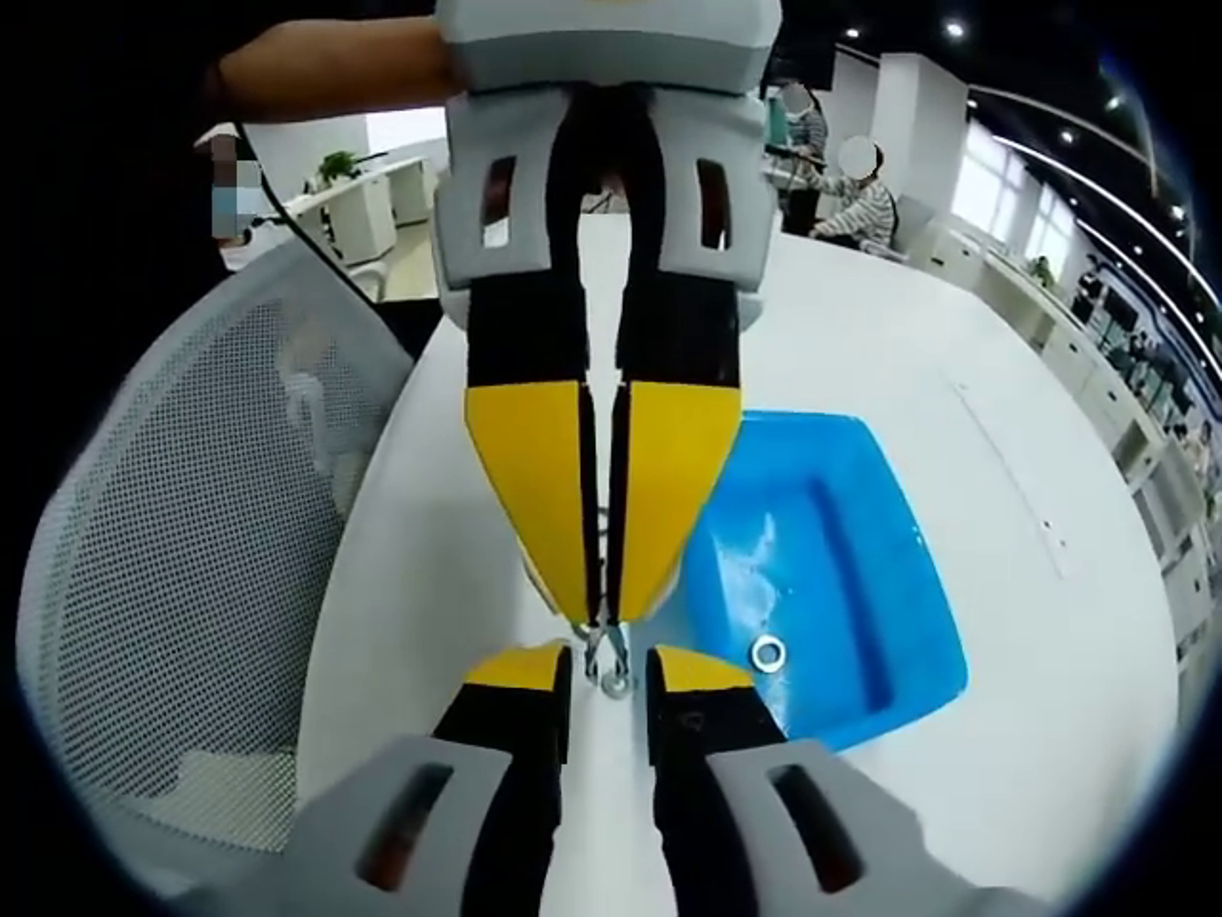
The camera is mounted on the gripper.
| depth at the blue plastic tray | 21.4 cm |
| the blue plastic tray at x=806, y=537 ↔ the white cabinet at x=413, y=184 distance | 419.1 cm |
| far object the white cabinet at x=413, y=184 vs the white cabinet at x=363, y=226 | the white cabinet at x=413, y=184 |
